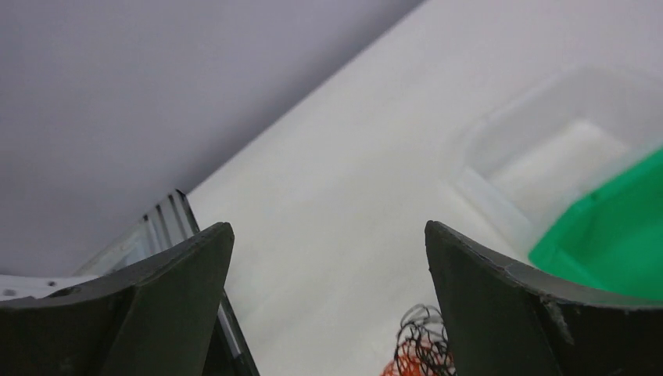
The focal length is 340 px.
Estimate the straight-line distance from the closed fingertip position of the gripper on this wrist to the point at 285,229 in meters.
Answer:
0.335

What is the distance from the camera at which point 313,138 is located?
56.0cm

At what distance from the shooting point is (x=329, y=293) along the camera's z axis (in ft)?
1.302

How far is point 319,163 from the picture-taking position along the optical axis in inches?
20.55

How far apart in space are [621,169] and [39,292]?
1.808 feet

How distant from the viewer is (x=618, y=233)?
307 mm

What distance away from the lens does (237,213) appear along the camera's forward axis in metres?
0.535

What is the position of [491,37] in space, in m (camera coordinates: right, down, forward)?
(0.251, -0.236, 0.521)

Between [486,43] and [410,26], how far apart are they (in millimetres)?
161

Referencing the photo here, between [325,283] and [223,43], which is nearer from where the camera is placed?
[325,283]

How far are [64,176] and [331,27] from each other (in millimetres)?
520

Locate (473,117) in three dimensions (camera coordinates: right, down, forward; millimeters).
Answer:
(192, -95, 450)

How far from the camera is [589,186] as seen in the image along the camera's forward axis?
0.343 metres

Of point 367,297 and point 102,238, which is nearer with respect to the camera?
point 367,297

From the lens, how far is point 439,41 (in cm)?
56.7

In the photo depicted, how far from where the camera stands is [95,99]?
0.498m

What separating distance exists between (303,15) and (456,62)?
0.896 feet

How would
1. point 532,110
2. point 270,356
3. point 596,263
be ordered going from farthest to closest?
point 270,356 > point 532,110 > point 596,263

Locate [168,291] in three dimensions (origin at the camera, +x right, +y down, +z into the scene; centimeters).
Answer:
(-4.4, 2.8, 9.2)

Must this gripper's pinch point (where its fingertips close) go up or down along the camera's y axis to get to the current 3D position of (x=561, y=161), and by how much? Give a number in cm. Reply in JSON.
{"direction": "up", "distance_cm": 4.7}

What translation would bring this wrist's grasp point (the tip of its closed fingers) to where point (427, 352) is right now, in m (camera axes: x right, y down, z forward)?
(0.093, 0.136, 0.167)

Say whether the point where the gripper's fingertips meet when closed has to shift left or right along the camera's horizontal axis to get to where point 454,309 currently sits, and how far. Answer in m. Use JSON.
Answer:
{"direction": "right", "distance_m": 0.044}

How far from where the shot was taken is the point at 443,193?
1.335ft

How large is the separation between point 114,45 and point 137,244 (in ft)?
1.069

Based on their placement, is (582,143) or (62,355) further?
(582,143)

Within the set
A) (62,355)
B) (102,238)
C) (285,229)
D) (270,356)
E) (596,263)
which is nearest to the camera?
(62,355)

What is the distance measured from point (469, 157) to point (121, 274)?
0.353 metres
